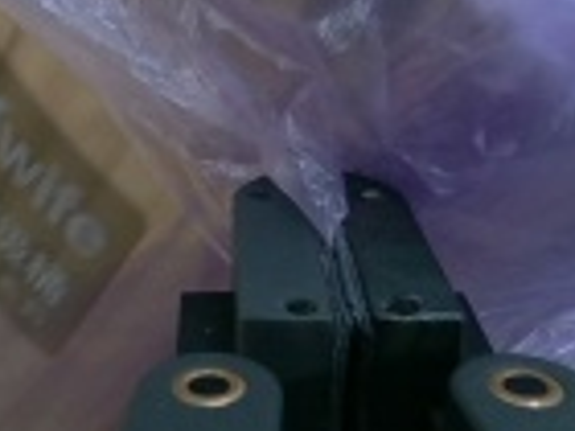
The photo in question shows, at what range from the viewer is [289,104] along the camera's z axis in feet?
0.353

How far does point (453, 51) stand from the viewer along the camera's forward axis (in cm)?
10.2

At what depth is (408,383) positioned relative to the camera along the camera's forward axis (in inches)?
3.20

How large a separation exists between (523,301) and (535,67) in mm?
32

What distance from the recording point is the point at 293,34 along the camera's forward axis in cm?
10.3

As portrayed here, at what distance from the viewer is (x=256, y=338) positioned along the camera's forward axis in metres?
0.080

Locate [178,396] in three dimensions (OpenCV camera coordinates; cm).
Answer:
(-0.9, 1.4, 7.0)

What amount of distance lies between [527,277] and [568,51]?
0.102ft

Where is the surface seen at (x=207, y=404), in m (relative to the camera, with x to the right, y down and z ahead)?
(-0.006, 0.015, 0.069)

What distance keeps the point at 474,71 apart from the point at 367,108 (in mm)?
13

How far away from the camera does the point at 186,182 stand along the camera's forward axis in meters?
0.113

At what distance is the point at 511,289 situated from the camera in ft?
0.409

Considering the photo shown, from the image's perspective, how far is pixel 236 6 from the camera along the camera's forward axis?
0.103 m

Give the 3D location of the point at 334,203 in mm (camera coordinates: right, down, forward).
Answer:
(5, -1, 103)

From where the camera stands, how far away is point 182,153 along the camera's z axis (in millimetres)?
110
